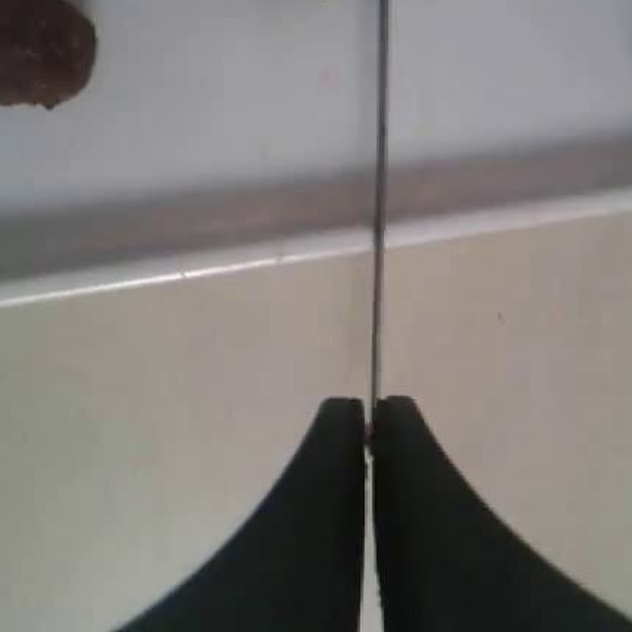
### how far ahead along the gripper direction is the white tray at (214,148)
about 0.076 m

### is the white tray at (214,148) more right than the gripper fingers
no

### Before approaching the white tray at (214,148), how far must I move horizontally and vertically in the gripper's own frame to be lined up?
left 0.037 m, then up 0.034 m

